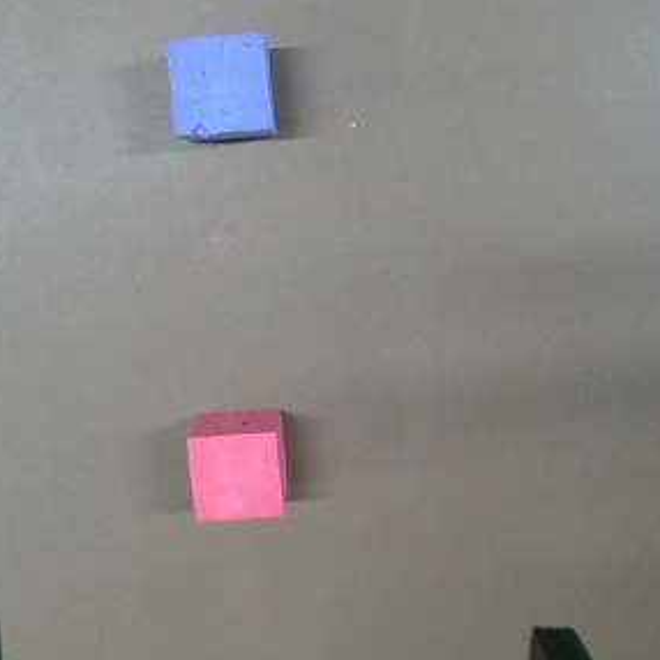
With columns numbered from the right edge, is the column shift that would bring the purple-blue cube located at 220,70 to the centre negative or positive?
negative

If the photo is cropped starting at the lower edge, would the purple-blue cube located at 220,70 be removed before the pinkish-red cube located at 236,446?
no

